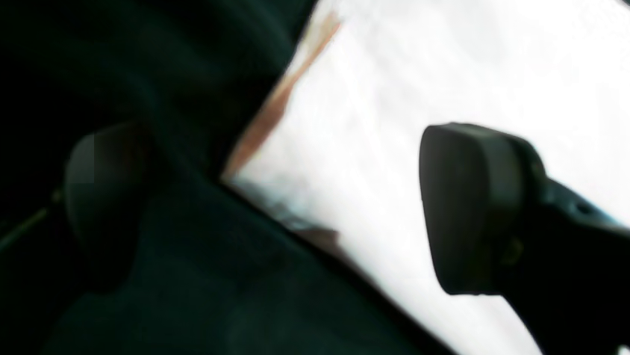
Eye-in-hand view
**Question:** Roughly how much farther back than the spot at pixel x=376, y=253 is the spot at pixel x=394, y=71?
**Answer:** 4.0 cm

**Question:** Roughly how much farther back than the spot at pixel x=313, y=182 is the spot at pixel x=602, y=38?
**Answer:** 18.2 cm

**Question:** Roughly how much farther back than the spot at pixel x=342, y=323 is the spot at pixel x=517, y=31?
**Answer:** 13.0 cm

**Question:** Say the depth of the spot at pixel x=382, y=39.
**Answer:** 23.5 cm

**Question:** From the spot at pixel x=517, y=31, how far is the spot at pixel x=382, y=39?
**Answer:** 13.4 cm

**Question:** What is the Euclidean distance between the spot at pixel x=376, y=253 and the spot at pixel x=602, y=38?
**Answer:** 32.6 cm

